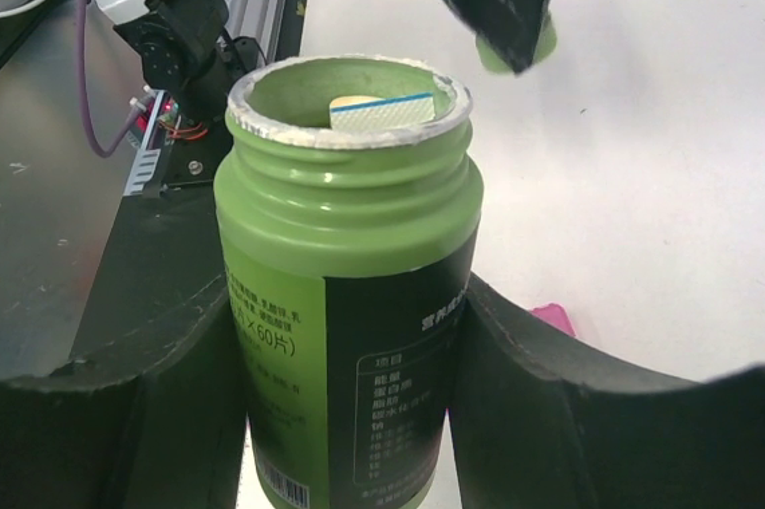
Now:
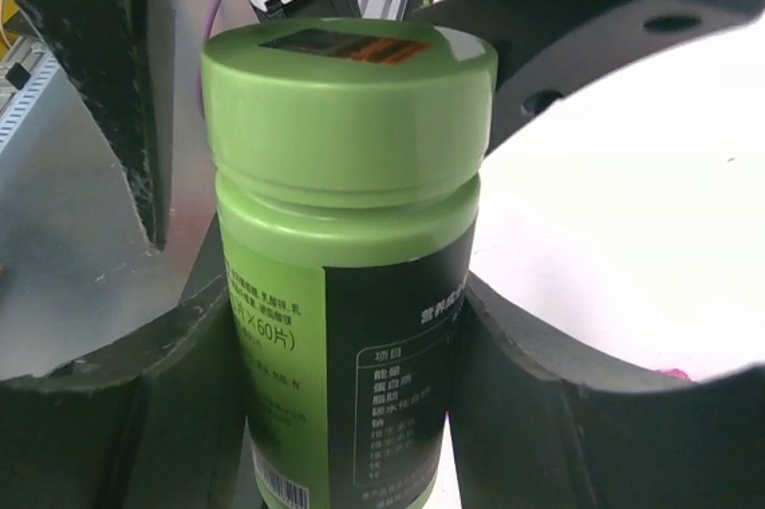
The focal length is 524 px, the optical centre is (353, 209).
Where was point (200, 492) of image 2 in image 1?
on the gripper
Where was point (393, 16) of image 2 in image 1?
[270, 26]
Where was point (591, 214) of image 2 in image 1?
hidden
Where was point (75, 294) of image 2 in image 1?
out of view
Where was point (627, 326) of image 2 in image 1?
[509, 277]
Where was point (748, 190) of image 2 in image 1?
[600, 139]
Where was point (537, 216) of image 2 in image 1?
hidden
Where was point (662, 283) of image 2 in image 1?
[536, 233]
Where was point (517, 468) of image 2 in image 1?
on the gripper
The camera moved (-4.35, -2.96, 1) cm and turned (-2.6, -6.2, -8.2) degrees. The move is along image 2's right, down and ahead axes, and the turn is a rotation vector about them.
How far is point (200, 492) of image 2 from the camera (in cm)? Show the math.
Same point in image 1: it moves with the camera, so can't triangulate
Depth ≈ 9.1 cm
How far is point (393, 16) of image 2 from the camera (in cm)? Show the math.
Same point in image 1: (270, 26)
Lens distortion: small
With the camera's turn undone = (270, 26) rotated by (2.6, 6.2, 8.2) degrees = (355, -5)
Disparity in x = 355 - 393 = -38 px
Pixels from centre = 355 - 353 = 2 px
Depth = (focal length · move right - pixels from centre · move ahead) / disparity = (524 · (-4.35) - 2 · 1) / (-38) = (-2279.4 - 2) / (-38) = -2281.4 / (-38) = 60.0 cm
